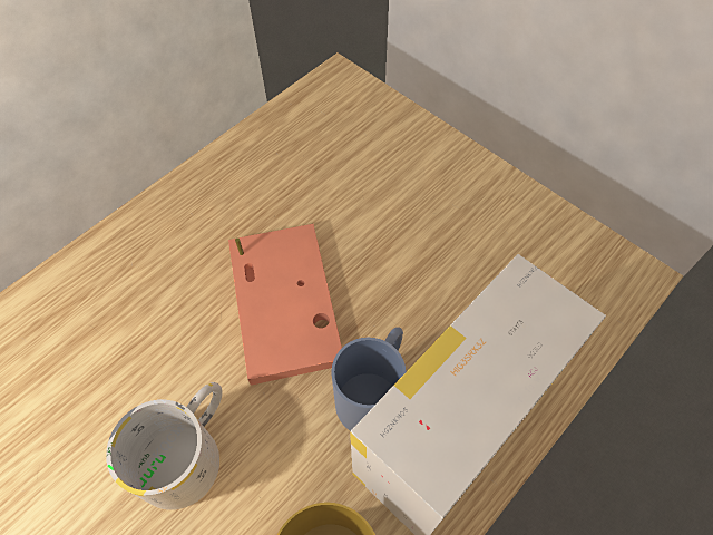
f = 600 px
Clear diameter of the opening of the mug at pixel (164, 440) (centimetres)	8
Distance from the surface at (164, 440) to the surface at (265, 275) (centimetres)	22
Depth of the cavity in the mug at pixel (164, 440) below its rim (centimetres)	8
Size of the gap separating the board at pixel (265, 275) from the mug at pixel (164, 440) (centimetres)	3
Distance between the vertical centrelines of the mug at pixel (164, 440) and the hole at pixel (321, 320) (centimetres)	22
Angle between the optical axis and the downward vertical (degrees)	31
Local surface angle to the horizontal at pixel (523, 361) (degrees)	0
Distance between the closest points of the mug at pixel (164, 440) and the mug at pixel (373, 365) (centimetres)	12
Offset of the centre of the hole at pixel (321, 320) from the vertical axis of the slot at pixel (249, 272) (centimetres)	11
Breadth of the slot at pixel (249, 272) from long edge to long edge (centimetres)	1
